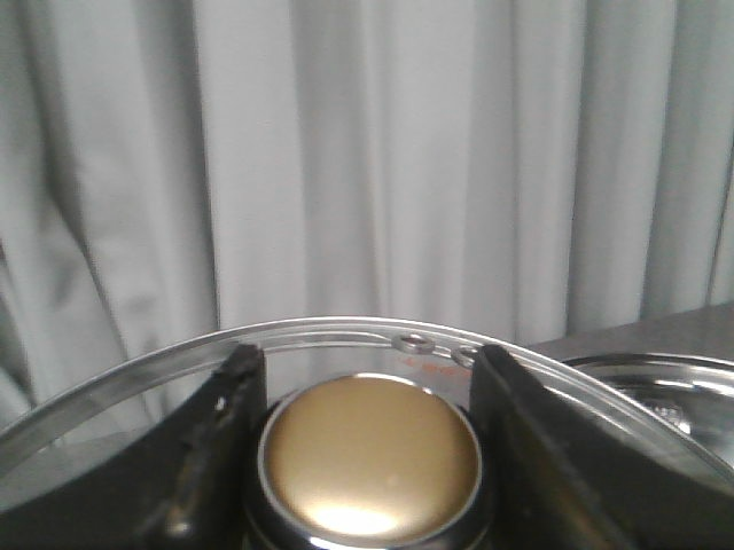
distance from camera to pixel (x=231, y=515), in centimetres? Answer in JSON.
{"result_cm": 8.6}

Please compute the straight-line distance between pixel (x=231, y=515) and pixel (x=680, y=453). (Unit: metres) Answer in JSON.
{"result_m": 0.132}

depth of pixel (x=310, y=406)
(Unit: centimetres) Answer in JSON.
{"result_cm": 9.7}

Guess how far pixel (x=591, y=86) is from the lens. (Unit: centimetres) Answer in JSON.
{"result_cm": 62.5}

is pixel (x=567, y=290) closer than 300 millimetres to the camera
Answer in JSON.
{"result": false}

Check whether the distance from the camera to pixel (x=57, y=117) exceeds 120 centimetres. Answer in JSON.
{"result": false}

